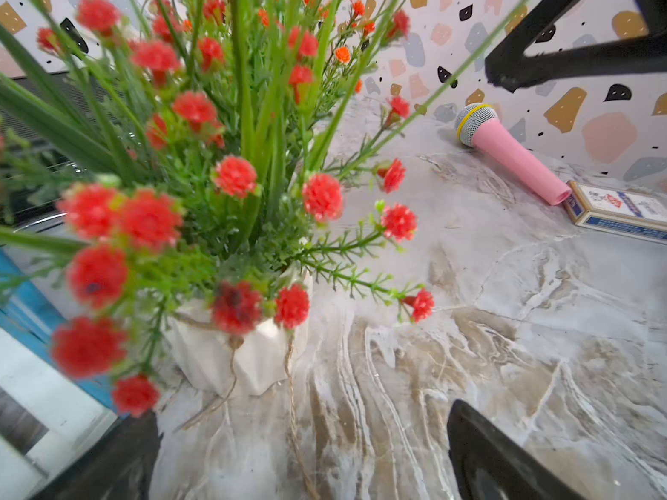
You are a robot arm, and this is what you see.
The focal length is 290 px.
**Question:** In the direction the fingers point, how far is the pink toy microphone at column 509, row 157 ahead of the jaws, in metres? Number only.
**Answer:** 0.309

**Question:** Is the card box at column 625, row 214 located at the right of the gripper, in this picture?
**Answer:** Yes

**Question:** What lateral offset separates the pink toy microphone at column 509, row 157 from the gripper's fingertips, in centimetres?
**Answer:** right by 26.0

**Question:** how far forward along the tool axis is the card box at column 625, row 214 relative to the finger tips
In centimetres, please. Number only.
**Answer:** 21.2

